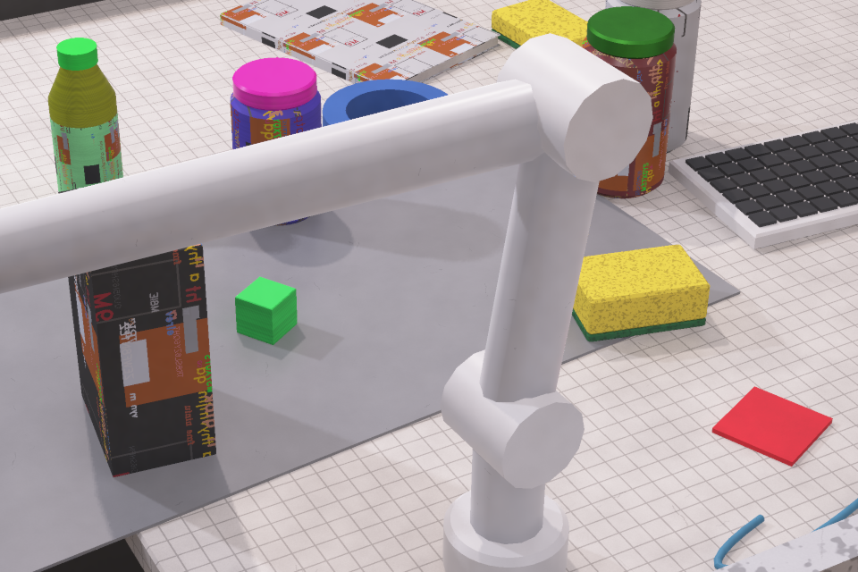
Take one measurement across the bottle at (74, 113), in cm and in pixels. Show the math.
Actual size: about 5.0 cm
Opposite edges: (50, 116), (116, 109)
Size in pixels = sqrt((116 - 50)^2 + (116 - 109)^2) = 66 px
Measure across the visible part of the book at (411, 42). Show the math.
Actual size: about 22.4 cm
Opposite edges: (258, 42), (497, 42)
Size in pixels = 497 - 258 = 239 px
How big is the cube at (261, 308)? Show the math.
Actual size: about 4.8 cm
Opposite edges: (235, 300), (297, 321)
Size in pixels = sqrt((297 - 235)^2 + (321 - 300)^2) = 65 px
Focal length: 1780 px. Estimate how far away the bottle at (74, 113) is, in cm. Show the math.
Distance = focal length * actual size / size in pixels = 1780 * 5.0 / 66 = 134.8 cm
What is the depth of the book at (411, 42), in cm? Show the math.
Distance = focal length * actual size / size in pixels = 1780 * 22.4 / 239 = 166.8 cm
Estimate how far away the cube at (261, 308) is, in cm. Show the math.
Distance = focal length * actual size / size in pixels = 1780 * 4.8 / 65 = 131.4 cm
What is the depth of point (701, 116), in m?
1.564
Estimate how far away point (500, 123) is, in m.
0.905
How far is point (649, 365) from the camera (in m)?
1.250
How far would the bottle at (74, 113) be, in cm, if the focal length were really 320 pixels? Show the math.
Distance = focal length * actual size / size in pixels = 320 * 5.0 / 66 = 24.2 cm
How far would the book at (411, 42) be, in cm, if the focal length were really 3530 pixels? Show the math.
Distance = focal length * actual size / size in pixels = 3530 * 22.4 / 239 = 330.8 cm
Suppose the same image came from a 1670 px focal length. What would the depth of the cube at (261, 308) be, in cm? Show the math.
Distance = focal length * actual size / size in pixels = 1670 * 4.8 / 65 = 123.3 cm
